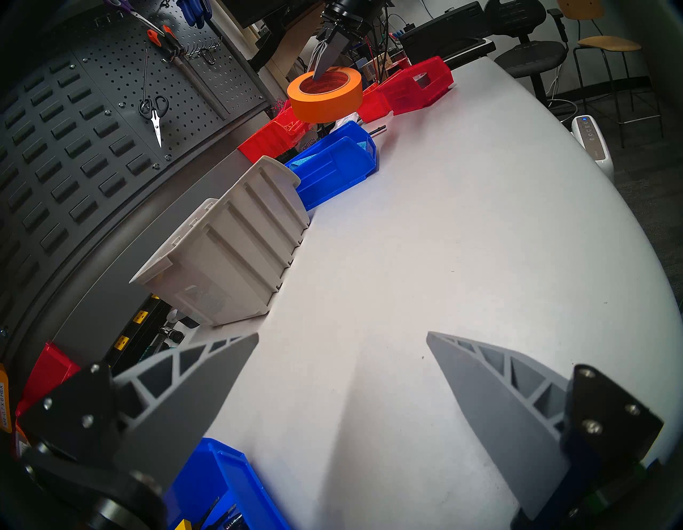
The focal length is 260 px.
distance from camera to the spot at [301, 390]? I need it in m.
Roughly 0.196 m.

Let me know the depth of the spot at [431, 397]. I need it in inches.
5.5 in, roughly.

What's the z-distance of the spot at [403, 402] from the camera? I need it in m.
I'd say 0.147 m.

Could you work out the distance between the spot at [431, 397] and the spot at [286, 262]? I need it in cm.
I get 25.9 cm.

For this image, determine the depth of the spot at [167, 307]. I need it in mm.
528 mm.

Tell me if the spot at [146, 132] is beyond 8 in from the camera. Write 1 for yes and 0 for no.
1

